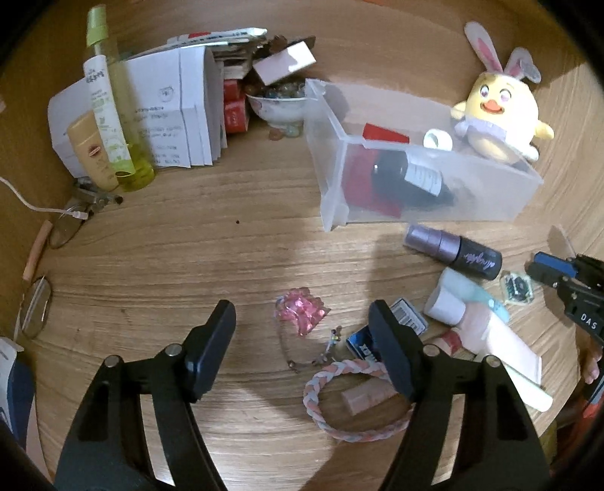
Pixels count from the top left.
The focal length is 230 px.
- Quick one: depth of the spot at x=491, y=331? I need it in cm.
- 11.2 cm
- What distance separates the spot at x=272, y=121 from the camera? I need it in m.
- 0.269 m
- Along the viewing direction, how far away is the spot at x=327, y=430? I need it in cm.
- 8.9 cm
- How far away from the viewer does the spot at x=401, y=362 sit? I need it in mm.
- 68 mm
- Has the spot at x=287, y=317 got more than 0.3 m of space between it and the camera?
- no
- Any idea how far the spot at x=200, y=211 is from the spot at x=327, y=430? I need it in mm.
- 187 mm
